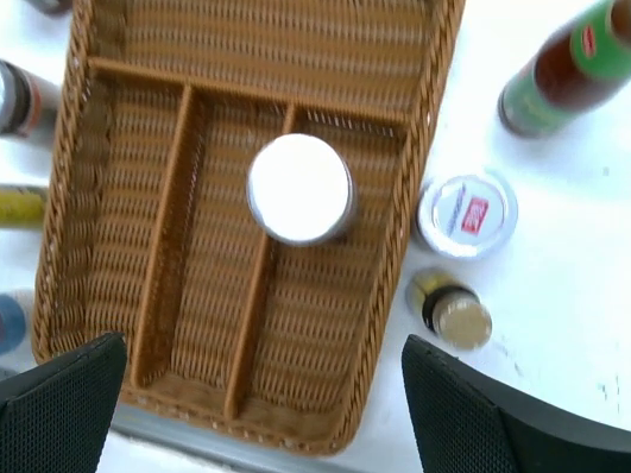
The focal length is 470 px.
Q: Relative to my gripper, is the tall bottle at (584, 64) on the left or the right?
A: right
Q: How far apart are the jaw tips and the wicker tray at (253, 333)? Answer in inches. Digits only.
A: 9.9
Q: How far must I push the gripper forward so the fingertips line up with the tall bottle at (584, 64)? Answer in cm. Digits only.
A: 16.8
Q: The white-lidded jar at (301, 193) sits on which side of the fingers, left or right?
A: right
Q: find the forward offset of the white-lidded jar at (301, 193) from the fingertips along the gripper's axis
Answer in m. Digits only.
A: 0.121
